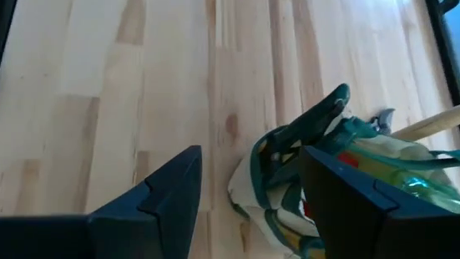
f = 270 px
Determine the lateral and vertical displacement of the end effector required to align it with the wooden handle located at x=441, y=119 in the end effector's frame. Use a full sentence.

To center the wooden handle located at x=441, y=119 on the tool axis, the gripper moves 20.1 cm right and 4.7 cm down.

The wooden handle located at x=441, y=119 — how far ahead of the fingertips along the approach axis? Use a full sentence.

To be level with the wooden handle located at x=441, y=119, the gripper must still advance 15.1 cm.

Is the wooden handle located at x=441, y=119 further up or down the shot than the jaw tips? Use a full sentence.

In the shot, the wooden handle located at x=441, y=119 appears further up.

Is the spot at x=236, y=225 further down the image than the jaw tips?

Yes.

